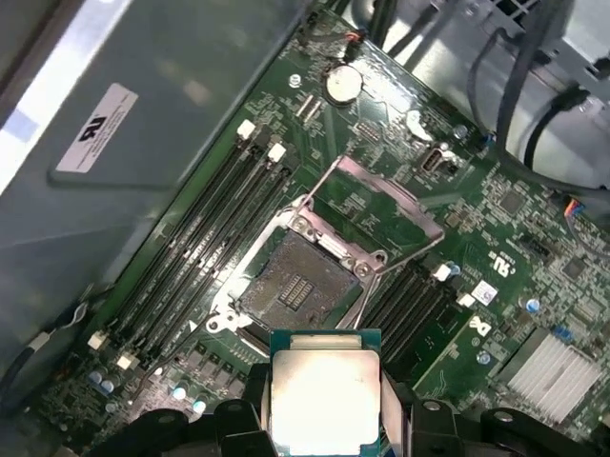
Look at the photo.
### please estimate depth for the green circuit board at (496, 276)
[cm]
23.4cm

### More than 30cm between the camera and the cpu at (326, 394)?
No

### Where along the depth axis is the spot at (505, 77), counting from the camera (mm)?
233mm

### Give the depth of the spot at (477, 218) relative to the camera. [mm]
229mm

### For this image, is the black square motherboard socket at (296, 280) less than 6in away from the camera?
No

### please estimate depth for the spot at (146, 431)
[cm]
9.7cm

